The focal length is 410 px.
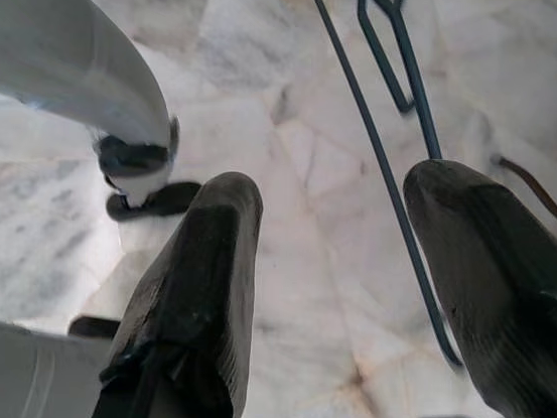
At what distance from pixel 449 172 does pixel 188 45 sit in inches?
39.69

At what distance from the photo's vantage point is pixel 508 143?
102.7 cm

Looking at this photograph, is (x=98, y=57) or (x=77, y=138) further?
(x=77, y=138)

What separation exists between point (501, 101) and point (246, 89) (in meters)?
0.686

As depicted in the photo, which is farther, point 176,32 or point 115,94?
point 176,32

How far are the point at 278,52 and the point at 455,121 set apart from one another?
0.486 meters

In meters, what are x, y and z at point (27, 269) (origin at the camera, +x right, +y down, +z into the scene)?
(-0.477, 0.115, 0.796)

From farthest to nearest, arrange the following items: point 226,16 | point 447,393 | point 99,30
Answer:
1. point 226,16
2. point 447,393
3. point 99,30

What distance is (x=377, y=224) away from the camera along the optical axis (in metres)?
0.915

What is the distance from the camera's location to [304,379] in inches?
31.60

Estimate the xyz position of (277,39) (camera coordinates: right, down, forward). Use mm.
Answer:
(-2, -431, 1025)

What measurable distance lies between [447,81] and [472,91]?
0.075m

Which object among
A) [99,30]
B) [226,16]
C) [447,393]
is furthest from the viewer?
[226,16]

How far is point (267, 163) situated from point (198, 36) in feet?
1.212

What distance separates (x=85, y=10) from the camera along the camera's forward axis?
1.079 feet

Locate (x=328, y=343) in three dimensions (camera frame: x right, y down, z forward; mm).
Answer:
(103, 273, 828)

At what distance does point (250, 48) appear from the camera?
1.005 m

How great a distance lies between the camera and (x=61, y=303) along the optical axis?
78.6cm

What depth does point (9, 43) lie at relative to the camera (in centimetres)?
29.2

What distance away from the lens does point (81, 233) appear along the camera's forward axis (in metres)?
0.826

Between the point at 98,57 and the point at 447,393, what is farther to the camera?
the point at 447,393

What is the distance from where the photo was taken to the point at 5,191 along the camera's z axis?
0.832 metres

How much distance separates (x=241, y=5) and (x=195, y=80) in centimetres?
25.6
